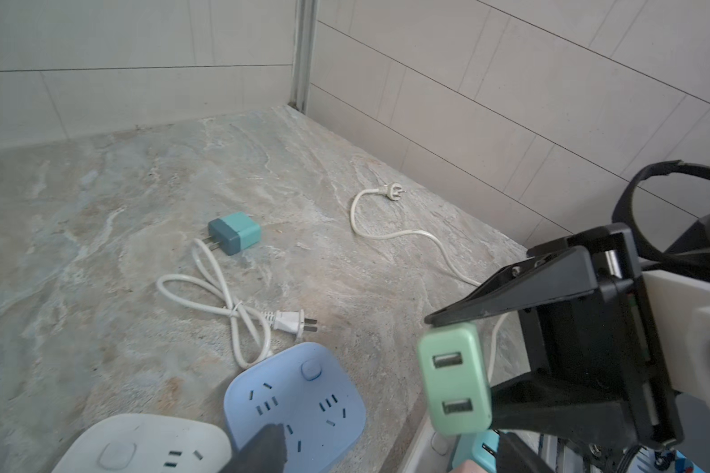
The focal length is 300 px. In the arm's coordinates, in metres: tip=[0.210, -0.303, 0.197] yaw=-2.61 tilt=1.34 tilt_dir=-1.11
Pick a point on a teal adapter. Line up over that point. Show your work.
Teal adapter: pixel (448, 348)
Going straight down, the gripper lands: below the picture
Offset right in the picture ≈ 0.028 m
Offset up in the picture ≈ 0.037 m
Picture right, in the arm's axes = (cos(yaw), sin(yaw)) = (cos(-2.61), sin(-2.61)) = (-0.862, -0.507)
Picture up, in the arm's axes = (-sin(yaw), cos(yaw)) = (0.507, -0.862)
Move = offset right × picture right + offset up × picture up = 0.028 × (-0.862, -0.507) + 0.037 × (0.507, -0.862) = (-0.005, -0.046) m
New position = tip + move = (0.210, -0.303) + (-0.005, -0.046) = (0.205, -0.349) m
Distance to move = √((-0.005)² + (-0.046)²) = 0.046 m
Lined up to begin with (within 0.02 m)? 0.046 ≥ 0.02, so no
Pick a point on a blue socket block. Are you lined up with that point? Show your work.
Blue socket block: pixel (295, 391)
Going straight down, the gripper lands: below the picture
Offset right in the picture ≈ -0.035 m
Offset up in the picture ≈ 0.092 m
Picture right, in the arm's axes = (cos(yaw), sin(yaw)) = (cos(-2.61), sin(-2.61)) = (-0.862, -0.507)
Picture up, in the arm's axes = (-sin(yaw), cos(yaw)) = (0.507, -0.862)
Move = offset right × picture right + offset up × picture up = -0.035 × (-0.862, -0.507) + 0.092 × (0.507, -0.862) = (0.077, -0.062) m
New position = tip + move = (0.210, -0.303) + (0.077, -0.062) = (0.287, -0.365) m
Distance to move = √(0.077² + (-0.062)²) = 0.099 m
Lined up (within 0.02 m)? 0.099 ≥ 0.02, so no
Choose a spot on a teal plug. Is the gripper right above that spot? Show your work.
Teal plug: pixel (232, 231)
Going straight down, the gripper lands: below the picture
Offset right in the picture ≈ -0.147 m
Offset up in the picture ≈ 0.264 m
Picture right, in the arm's axes = (cos(yaw), sin(yaw)) = (cos(-2.61), sin(-2.61)) = (-0.862, -0.507)
Picture up, in the arm's axes = (-sin(yaw), cos(yaw)) = (0.507, -0.862)
Move = offset right × picture right + offset up × picture up = -0.147 × (-0.862, -0.507) + 0.264 × (0.507, -0.862) = (0.261, -0.153) m
New position = tip + move = (0.210, -0.303) + (0.261, -0.153) = (0.471, -0.456) m
Distance to move = √(0.261² + (-0.153)²) = 0.303 m
Lined up (within 0.02 m)? 0.303 ≥ 0.02, so no
